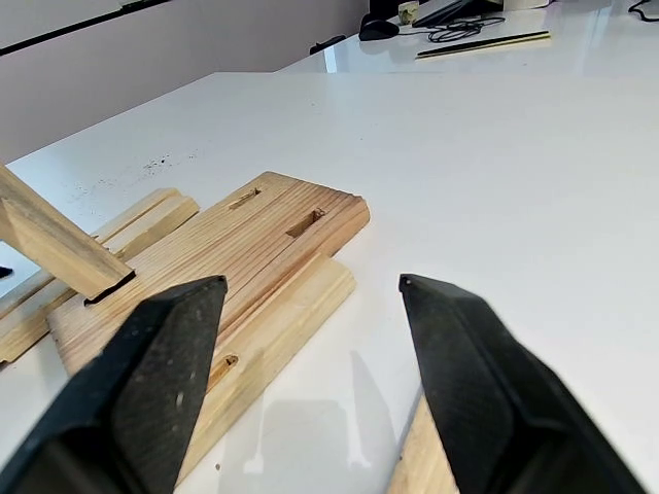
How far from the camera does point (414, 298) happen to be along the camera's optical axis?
0.09 m

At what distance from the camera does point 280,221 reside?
248 millimetres

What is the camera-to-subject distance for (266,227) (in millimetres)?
247

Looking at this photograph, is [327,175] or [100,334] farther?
[327,175]

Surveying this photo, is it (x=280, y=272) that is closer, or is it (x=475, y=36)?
(x=280, y=272)

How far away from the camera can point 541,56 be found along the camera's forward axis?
0.47 metres

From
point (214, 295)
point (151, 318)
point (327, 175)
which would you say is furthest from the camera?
point (327, 175)

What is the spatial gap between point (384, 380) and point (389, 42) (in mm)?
816

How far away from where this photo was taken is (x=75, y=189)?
1.576 feet

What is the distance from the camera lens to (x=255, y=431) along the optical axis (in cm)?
16.1

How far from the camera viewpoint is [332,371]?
17.6 centimetres

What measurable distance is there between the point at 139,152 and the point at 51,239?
406 mm

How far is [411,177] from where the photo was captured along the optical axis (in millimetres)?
302

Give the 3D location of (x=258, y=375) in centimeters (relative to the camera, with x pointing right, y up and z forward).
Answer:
(-3.6, -6.0, 17.0)

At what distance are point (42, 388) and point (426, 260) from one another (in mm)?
280

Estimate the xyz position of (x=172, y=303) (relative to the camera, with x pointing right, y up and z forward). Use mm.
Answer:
(-35, -9, 72)

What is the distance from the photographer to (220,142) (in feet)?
1.60

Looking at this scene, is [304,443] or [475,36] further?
[475,36]

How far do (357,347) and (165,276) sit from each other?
149 millimetres

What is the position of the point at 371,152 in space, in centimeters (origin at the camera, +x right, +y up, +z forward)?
(5.3, 12.7, 35.5)

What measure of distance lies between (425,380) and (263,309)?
11.9cm

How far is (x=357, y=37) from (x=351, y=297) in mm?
909

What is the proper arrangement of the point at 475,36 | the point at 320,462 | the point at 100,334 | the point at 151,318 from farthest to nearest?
1. the point at 475,36
2. the point at 100,334
3. the point at 320,462
4. the point at 151,318
